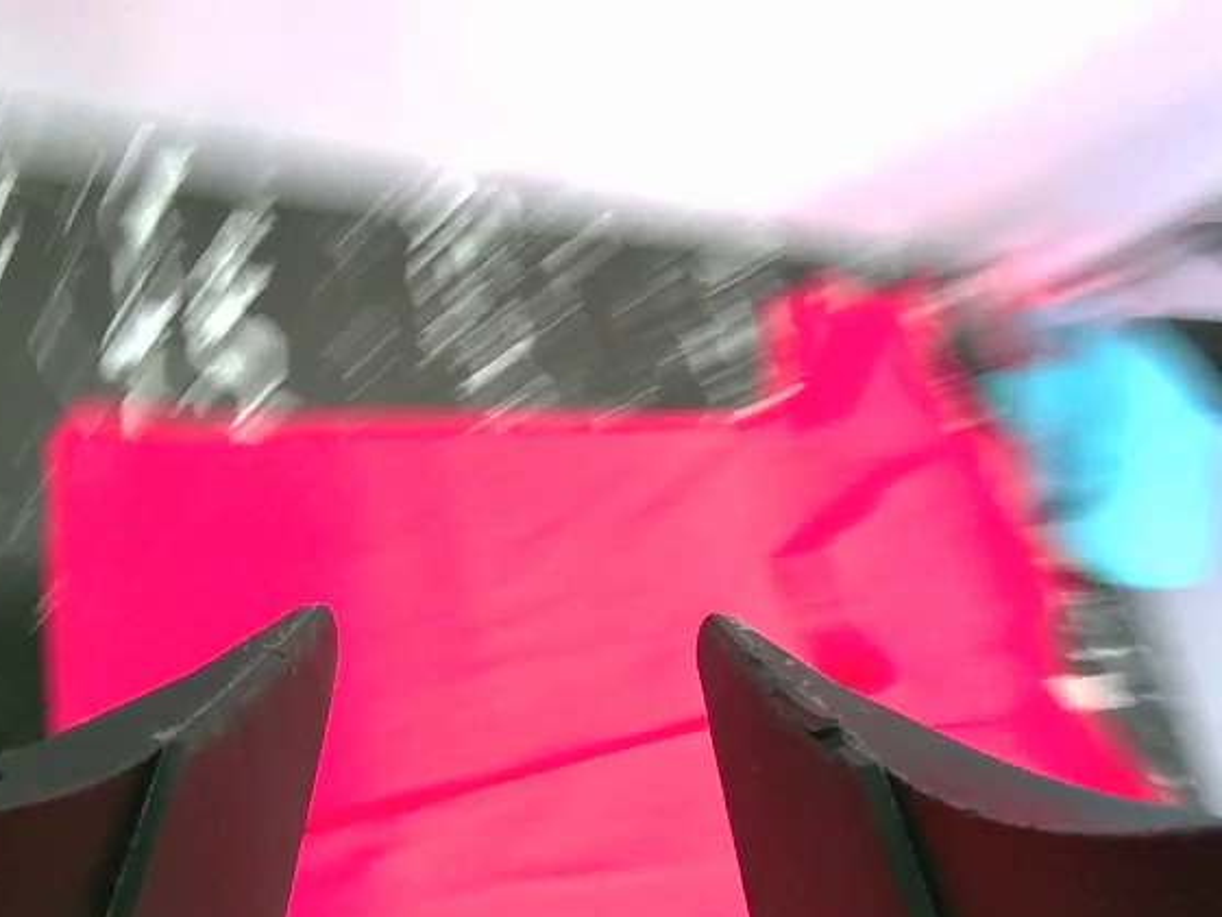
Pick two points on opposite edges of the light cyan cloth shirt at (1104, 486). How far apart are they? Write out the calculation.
Actual span ≈ 20.5 cm
Edges: (1104, 321), (1104, 580)
Apparent span = 580 − 321 = 259 px
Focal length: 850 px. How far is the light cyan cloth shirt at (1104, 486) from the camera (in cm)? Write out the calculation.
Depth = focal length × actual span ÷ apparent span = 850 × 20.5 ÷ 259 = 67.3 cm
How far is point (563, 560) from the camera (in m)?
0.456
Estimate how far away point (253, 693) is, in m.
0.105
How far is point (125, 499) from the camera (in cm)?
36.0
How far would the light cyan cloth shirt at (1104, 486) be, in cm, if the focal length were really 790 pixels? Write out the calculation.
Depth = focal length × actual span ÷ apparent span = 790 × 20.5 ÷ 259 = 62.5 cm
